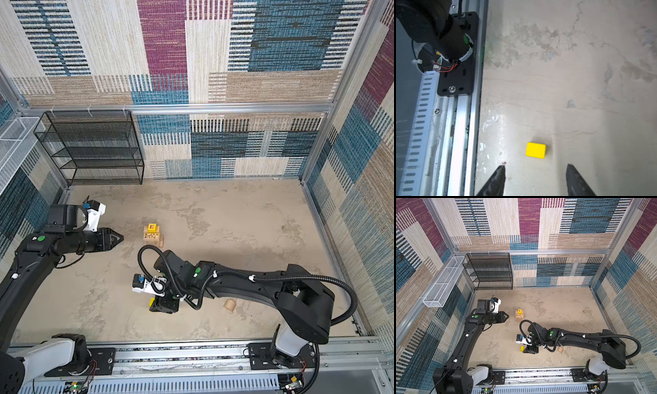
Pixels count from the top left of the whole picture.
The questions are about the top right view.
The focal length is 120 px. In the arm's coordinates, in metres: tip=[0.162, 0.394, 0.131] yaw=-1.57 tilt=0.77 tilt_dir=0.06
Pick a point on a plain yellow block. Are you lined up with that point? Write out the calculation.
Plain yellow block: at (536, 150)
Spot straight below the gripper: (538, 160)
Offset right in the image ≈ -0.004 m
Offset up in the image ≈ 0.013 m
Image right, in the arm's axes = (cos(yaw), sin(yaw)) = (cos(-1.57), sin(-1.57)) = (0.001, -1.000)
Image up, in the arm's axes = (-sin(yaw), cos(yaw)) = (1.000, 0.001)
Move = offset right × image right + offset up × image up = -0.004 × (0.001, -1.000) + 0.013 × (1.000, 0.001) = (0.013, 0.004) m
Target = tip + move = (0.162, 0.394) + (0.013, 0.004) = (0.175, 0.398) m
Length of the move = √(0.013² + 0.004²) = 0.014 m
Lined up (within 0.02 m)? 0.014 < 0.02, so yes
